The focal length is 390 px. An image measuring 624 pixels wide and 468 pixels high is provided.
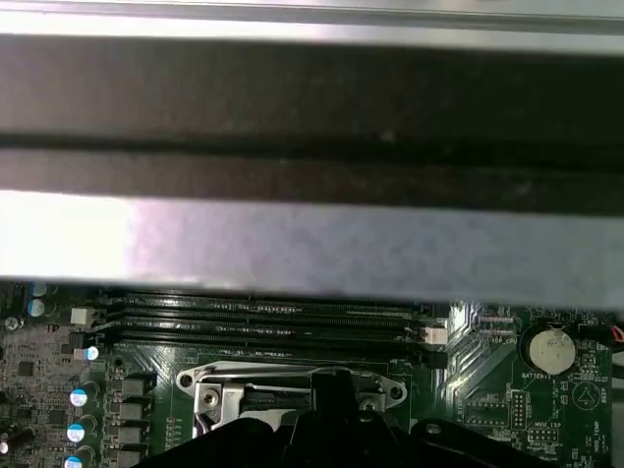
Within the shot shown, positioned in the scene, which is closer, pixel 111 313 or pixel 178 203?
pixel 178 203

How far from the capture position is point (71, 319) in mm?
159

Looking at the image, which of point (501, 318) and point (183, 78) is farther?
point (501, 318)

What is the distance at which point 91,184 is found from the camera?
29mm

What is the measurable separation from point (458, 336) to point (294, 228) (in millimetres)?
167

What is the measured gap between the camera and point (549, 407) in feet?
0.563

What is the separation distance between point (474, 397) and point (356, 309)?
6.6cm

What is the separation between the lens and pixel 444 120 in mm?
28

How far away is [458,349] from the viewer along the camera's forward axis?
0.174 meters

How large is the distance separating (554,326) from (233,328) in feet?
0.463

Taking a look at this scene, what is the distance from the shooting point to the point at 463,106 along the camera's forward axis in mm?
28

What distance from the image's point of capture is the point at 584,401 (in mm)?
172

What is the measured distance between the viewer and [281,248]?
1.11 inches

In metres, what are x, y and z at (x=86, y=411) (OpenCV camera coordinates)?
(-0.102, 0.080, 0.173)

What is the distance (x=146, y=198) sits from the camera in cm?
2.8

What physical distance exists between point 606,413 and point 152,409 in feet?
0.664

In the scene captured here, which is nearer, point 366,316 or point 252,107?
point 252,107

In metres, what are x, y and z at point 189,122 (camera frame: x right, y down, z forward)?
(-0.009, -0.008, 0.028)

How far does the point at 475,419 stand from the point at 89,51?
0.636 feet

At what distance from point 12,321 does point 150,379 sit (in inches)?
2.72

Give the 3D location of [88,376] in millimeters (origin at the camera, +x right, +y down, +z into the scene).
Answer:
(-101, 65, 174)
